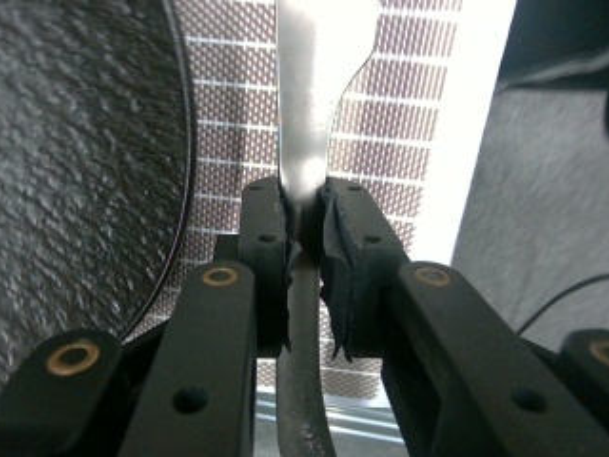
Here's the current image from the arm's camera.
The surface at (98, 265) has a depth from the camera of 0.15 m.
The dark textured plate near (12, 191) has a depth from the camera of 0.14 m.
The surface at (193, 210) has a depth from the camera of 0.15 m.
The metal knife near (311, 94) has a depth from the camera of 0.09 m.
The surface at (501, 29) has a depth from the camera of 0.13 m.
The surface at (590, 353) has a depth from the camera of 0.06 m.
